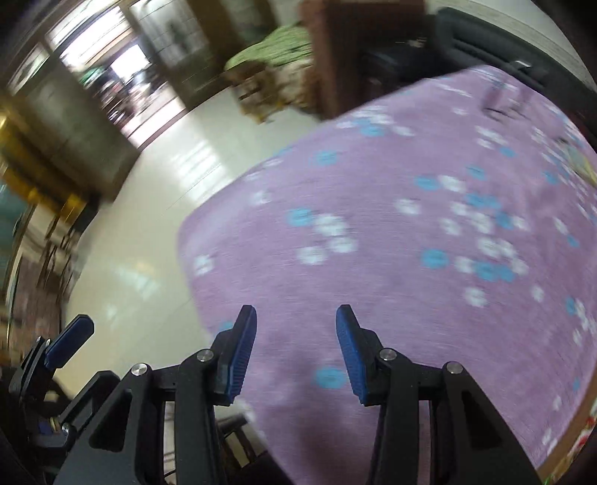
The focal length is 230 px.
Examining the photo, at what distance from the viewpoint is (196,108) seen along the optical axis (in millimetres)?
2193

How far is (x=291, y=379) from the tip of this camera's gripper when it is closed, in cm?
8.0

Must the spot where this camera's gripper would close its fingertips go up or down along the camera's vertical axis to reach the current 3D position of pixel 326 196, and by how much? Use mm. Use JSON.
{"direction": "up", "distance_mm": 93}

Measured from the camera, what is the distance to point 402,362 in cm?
6.9

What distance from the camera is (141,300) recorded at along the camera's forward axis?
1.242 m

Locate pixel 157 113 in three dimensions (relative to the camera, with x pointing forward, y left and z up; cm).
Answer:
(262.3, 217.3, 214.2)

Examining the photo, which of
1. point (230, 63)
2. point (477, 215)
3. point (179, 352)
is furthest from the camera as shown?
point (230, 63)

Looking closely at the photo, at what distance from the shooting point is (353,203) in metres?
0.221

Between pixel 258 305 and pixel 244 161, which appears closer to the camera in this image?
pixel 258 305

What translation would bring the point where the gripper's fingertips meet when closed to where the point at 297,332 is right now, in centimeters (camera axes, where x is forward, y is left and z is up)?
(5.4, 0.1, -3.2)

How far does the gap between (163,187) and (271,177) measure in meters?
1.810

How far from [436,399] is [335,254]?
0.156m

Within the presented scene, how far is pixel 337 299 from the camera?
7.42 inches

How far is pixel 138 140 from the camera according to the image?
2.354 m

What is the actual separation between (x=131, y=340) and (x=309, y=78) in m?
2.055

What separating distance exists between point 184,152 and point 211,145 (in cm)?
32.3

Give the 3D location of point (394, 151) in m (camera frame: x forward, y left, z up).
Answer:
(0.237, -0.117, 0.118)

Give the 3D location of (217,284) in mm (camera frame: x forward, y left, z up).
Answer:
(218, 79, -34)

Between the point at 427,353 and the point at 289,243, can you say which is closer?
the point at 427,353

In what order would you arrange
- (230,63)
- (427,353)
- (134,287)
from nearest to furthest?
(427,353), (134,287), (230,63)

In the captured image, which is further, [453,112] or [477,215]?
[453,112]

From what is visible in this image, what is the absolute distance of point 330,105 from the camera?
126.3 cm

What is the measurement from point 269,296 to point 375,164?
0.181m

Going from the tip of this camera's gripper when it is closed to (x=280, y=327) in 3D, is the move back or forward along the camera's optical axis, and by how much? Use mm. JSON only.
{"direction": "forward", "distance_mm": 57}

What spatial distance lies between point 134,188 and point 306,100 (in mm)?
1799

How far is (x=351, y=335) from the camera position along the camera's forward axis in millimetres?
89

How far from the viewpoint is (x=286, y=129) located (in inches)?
59.17
